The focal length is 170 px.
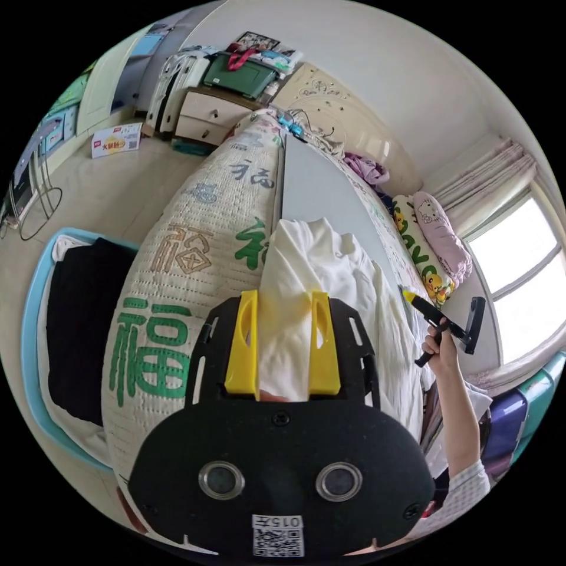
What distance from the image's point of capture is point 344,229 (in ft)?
1.300

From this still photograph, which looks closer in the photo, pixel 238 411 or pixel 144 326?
pixel 238 411

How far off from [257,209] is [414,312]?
0.556m

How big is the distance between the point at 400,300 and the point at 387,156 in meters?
1.836

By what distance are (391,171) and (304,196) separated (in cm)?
190.5

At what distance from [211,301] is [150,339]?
7.3 cm

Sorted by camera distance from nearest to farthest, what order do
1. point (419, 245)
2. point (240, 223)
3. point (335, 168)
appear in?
point (240, 223)
point (335, 168)
point (419, 245)

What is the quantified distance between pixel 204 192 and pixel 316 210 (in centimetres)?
24.3

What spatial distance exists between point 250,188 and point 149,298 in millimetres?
270

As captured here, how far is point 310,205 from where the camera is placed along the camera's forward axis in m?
0.349

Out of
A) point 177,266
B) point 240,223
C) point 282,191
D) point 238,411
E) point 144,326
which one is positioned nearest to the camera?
point 238,411

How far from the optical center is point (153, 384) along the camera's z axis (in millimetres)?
100

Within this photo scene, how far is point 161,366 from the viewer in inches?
4.39

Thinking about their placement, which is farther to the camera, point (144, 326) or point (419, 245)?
point (419, 245)

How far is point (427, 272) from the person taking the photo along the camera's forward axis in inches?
36.99

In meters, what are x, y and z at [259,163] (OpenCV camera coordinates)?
(-0.071, -0.329, 0.362)

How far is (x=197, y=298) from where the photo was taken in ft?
0.518

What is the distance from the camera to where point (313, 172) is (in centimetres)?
50.3

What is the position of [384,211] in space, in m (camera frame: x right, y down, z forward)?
(0.783, -0.600, 1.096)

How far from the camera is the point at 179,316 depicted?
140 millimetres

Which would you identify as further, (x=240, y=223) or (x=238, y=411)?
(x=240, y=223)

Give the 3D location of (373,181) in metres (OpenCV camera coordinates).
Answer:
(0.843, -1.018, 1.269)

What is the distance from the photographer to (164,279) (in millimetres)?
149
